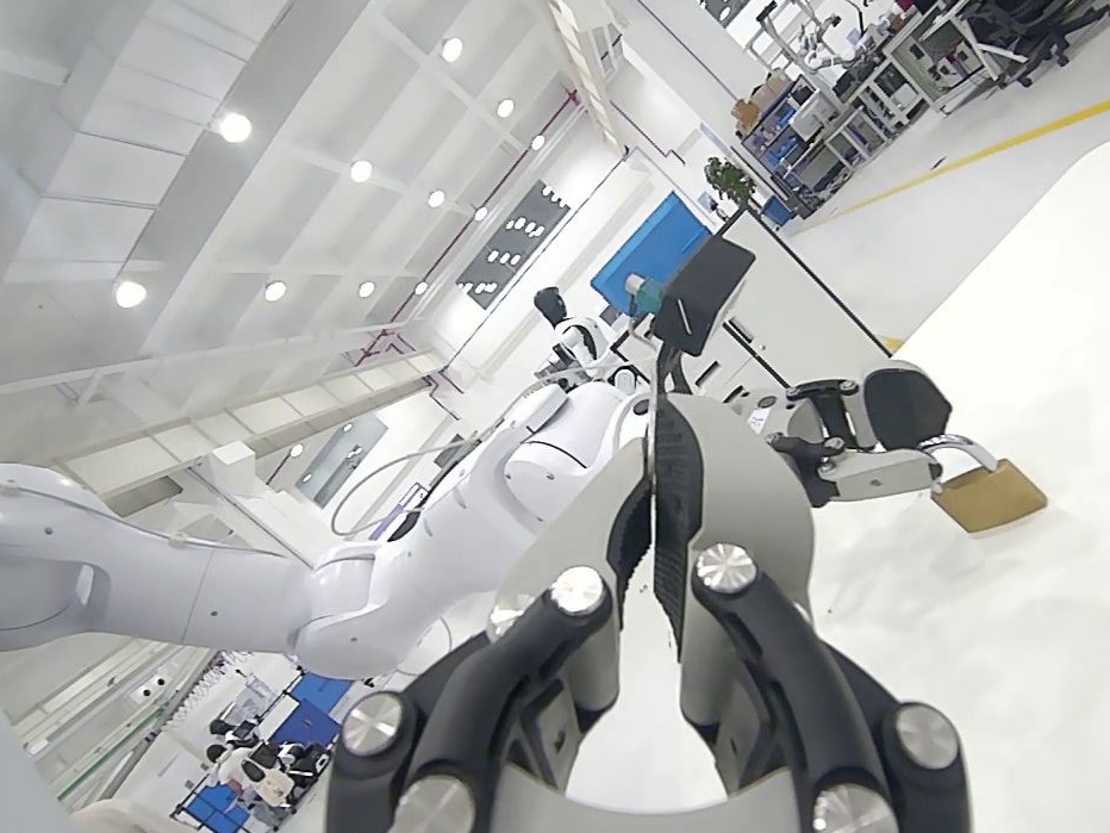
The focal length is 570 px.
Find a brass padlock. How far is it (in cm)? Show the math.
Pixel: (983, 501)
Opposite edges: (948, 513), (1029, 479)
Apparent size = sqrt((1029 - 948)^2 + (513 - 479)^2) = 88 px
Real size ≈ 4.3 cm
Depth = focal length * real size / apparent size = 570 * 4.3 / 88 = 27.9 cm
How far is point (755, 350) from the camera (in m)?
1.937
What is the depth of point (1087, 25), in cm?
334.9
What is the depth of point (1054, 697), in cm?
21.3
